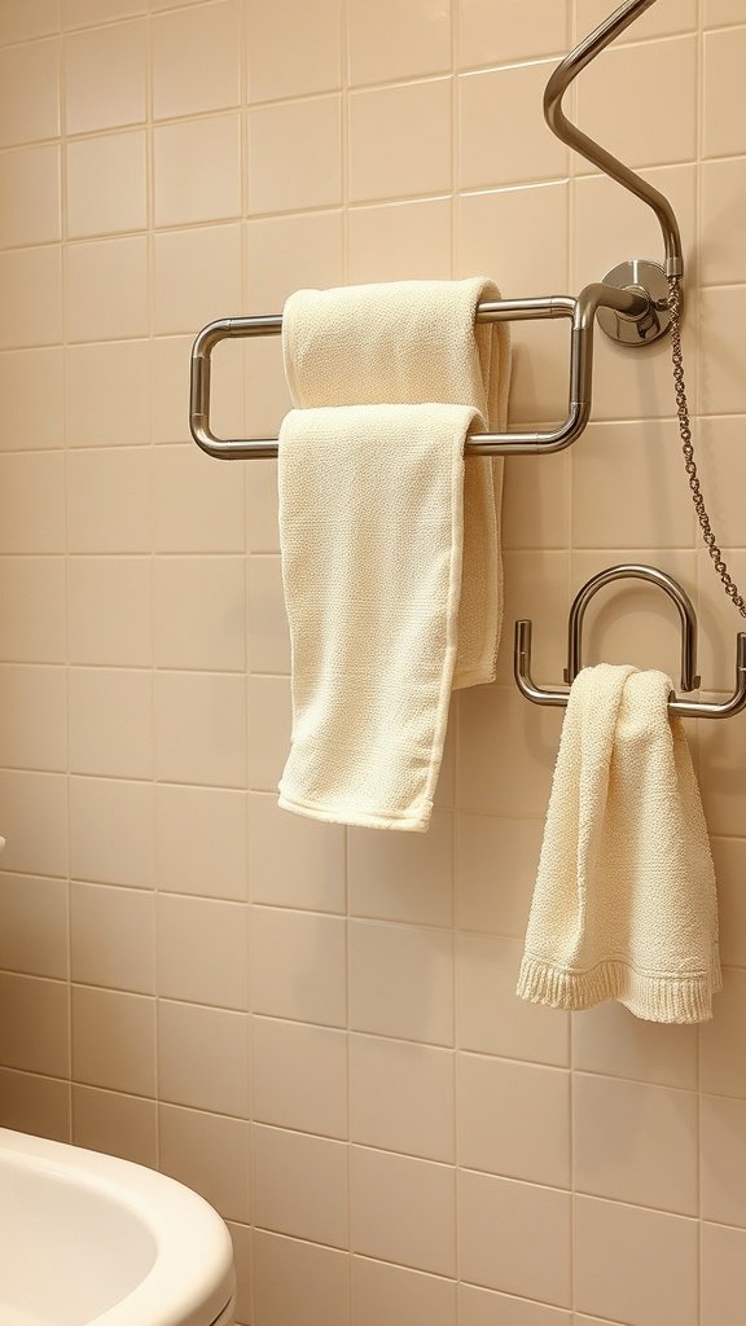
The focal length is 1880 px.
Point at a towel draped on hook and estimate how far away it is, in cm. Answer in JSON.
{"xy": [624, 860], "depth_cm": 169.2}
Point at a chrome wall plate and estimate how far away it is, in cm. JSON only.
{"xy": [643, 285], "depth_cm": 173.3}
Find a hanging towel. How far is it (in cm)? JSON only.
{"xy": [386, 538], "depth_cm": 172.9}
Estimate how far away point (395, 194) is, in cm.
185.9
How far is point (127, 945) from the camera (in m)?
2.074
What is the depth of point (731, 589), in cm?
169.3
